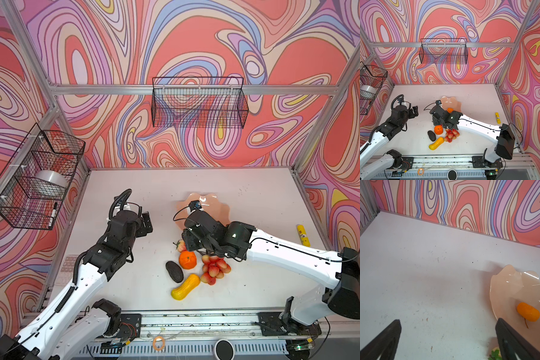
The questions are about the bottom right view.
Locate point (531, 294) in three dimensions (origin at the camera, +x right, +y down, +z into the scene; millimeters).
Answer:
(288, 79, 367)

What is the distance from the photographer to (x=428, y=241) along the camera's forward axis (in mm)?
431

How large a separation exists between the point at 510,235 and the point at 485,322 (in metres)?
0.479

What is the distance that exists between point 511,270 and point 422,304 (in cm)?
32.1

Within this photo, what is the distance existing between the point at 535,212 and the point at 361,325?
760mm

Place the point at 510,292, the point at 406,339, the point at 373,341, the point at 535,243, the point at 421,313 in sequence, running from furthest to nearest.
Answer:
the point at 535,243 > the point at 510,292 > the point at 421,313 > the point at 406,339 > the point at 373,341

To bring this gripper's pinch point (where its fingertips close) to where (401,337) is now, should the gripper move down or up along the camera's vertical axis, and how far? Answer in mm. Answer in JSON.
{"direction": "down", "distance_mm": 107}

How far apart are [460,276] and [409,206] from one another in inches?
16.06

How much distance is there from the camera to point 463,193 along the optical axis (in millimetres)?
433

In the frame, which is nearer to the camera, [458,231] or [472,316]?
[472,316]

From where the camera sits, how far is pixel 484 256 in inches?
17.88

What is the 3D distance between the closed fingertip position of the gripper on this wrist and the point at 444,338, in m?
0.211

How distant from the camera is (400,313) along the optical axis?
0.900ft

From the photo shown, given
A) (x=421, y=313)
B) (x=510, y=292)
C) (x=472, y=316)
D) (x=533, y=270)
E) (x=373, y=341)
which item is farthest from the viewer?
(x=533, y=270)

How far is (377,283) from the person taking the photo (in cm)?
30.0

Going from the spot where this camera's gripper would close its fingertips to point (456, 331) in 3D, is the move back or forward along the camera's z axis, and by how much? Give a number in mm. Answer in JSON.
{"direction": "forward", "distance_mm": 188}

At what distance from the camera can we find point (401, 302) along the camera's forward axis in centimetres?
28.9

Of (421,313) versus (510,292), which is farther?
(510,292)

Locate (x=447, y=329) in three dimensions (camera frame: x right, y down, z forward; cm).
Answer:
(-0.8, 15.2, 28.0)

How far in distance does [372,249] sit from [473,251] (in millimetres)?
403

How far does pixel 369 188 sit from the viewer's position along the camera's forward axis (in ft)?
1.373

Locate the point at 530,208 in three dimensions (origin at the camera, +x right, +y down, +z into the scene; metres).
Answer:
(0.360, -0.262, 0.465)

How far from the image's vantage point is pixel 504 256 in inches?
18.98

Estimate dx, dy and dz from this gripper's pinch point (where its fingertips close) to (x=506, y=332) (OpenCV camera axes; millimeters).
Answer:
(48, -4, -14)

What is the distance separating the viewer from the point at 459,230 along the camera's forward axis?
1.691ft

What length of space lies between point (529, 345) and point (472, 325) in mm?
256

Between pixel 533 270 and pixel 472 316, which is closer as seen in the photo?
pixel 472 316
